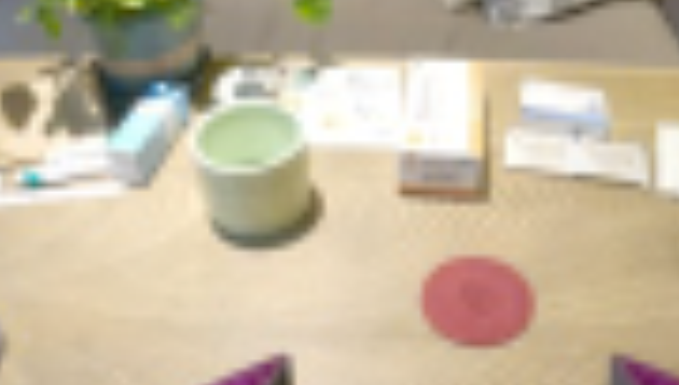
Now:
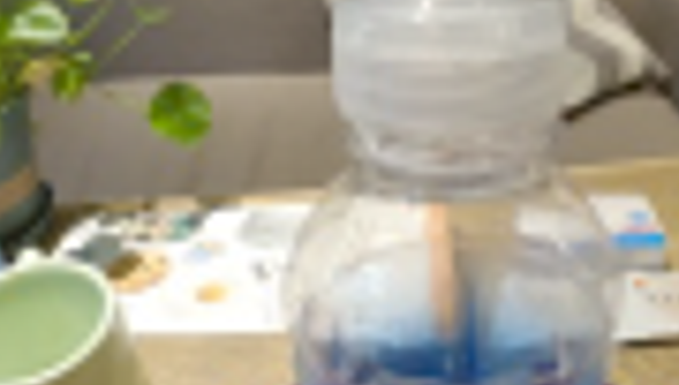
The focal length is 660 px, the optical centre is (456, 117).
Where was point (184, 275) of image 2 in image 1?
[313, 110]
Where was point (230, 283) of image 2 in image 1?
[342, 116]
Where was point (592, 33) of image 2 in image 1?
out of view
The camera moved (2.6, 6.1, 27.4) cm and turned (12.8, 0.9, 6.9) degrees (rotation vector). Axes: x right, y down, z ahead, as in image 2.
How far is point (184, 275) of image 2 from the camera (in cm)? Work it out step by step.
Match in image 1: (313, 110)
Lens distortion: too large to triangulate
Depth: about 40.9 cm
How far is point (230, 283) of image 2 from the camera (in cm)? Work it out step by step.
Match in image 1: (342, 116)
Lens distortion: too large to triangulate
Depth: about 40.5 cm
